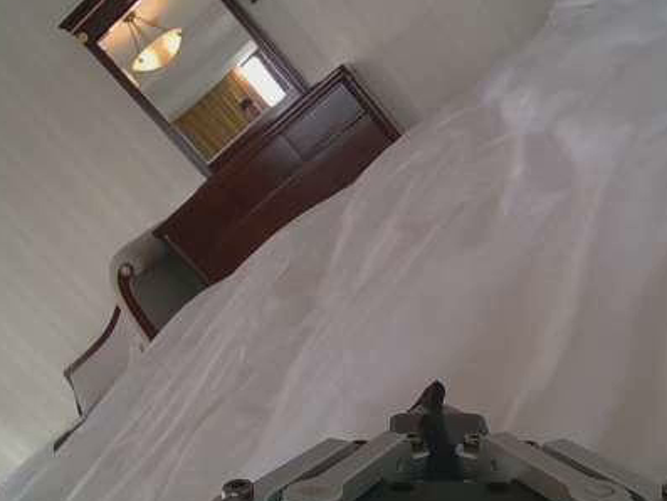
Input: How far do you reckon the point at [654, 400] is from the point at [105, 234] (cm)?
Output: Around 367.3 centimeters, point to point.
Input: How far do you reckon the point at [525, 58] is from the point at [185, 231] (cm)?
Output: Around 233.6 centimeters, point to point.
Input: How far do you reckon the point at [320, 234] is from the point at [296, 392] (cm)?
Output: Around 57.3 centimeters, point to point.
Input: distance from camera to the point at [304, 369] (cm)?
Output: Estimated at 50.7 centimeters.
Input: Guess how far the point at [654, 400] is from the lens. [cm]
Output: 21.5 centimeters from the camera.
